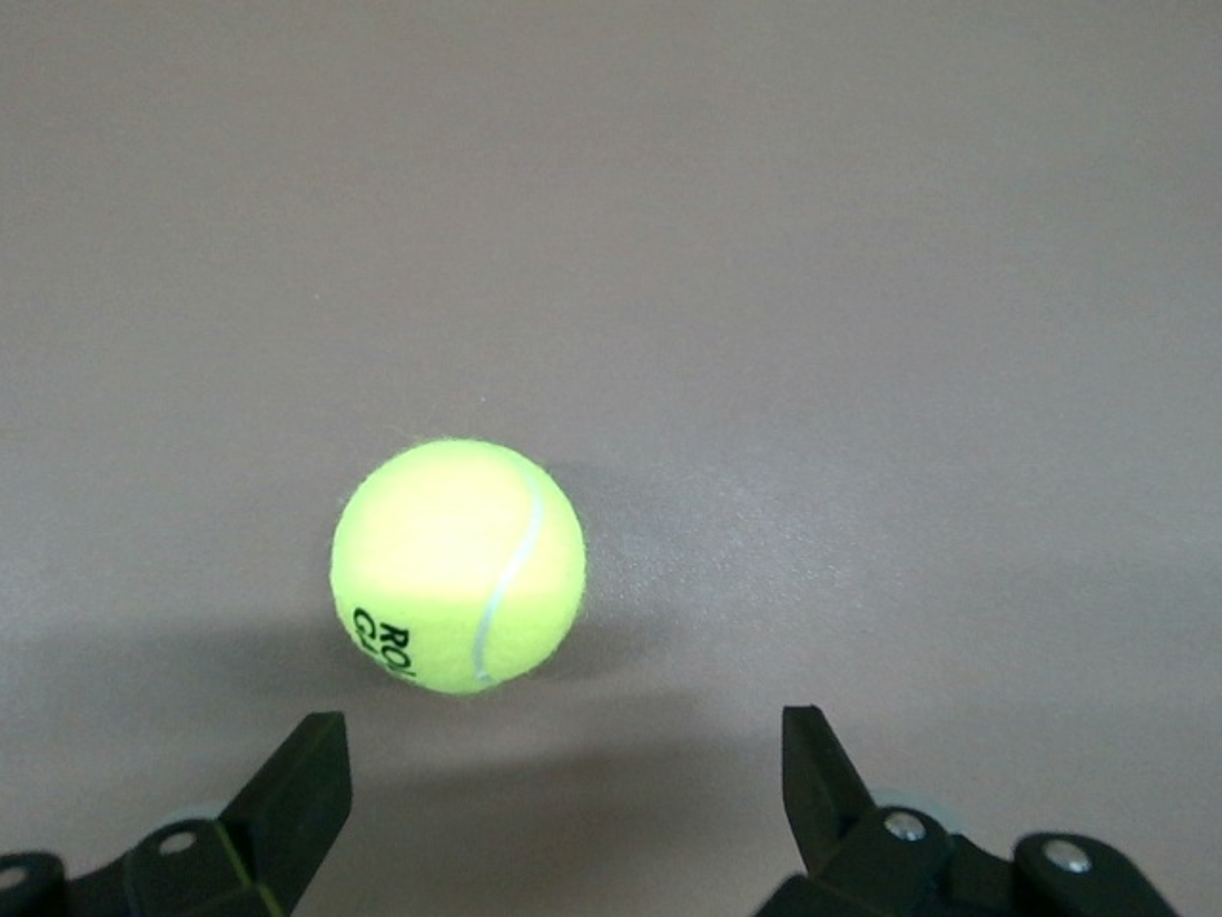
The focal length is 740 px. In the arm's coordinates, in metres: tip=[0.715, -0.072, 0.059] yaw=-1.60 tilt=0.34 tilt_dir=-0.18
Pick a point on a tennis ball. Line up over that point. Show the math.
Tennis ball: at (455, 553)
Spot straight below the gripper: (567, 702)
Offset right in the image: about -0.026 m
Offset up in the image: about 0.040 m
Image right, in the arm's axes = (cos(yaw), sin(yaw)) = (cos(-1.60), sin(-1.60)) = (-0.029, -1.000)
Image up, in the arm's axes = (-sin(yaw), cos(yaw)) = (1.000, -0.029)
Move = offset right * image right + offset up * image up = -0.026 * (-0.029, -1.000) + 0.040 * (1.000, -0.029) = (0.041, 0.025) m
New position = tip + move = (0.715, -0.072) + (0.041, 0.025) = (0.756, -0.047) m
Length of the move = sqrt(0.041^2 + 0.025^2) = 0.048 m
Lined up already (within 0.02 m)? 0.048 >= 0.02, so no
